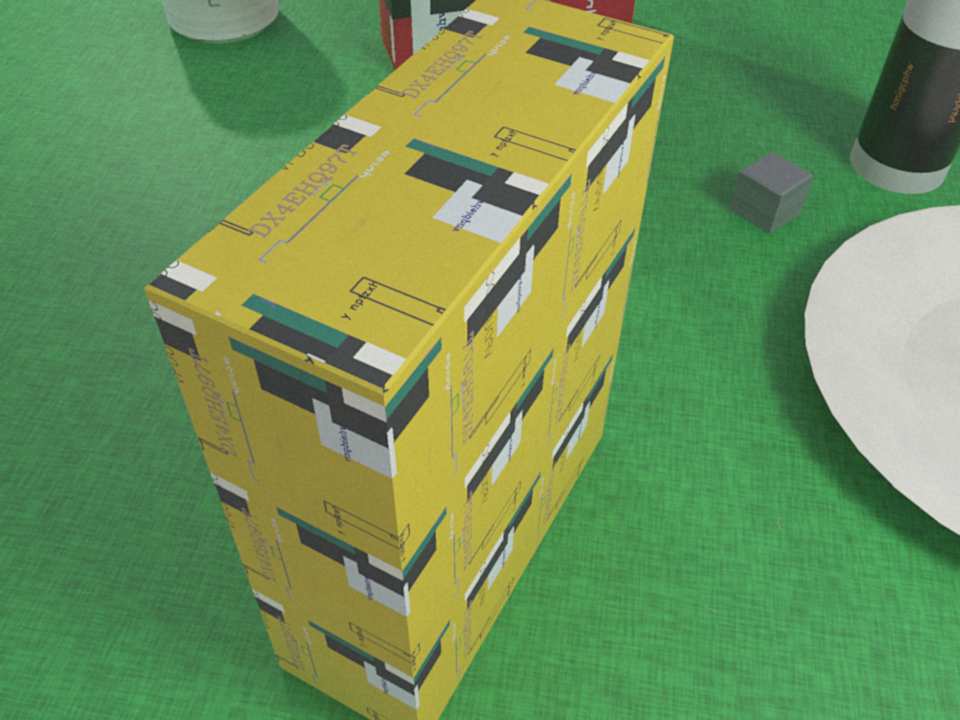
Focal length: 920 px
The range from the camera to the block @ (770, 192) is 51 centimeters.
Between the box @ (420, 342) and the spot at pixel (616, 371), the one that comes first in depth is the box @ (420, 342).
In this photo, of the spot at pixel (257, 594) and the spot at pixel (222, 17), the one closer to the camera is the spot at pixel (257, 594).
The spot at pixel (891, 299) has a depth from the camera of 48 centimeters.
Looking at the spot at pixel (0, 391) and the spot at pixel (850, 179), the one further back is the spot at pixel (850, 179).
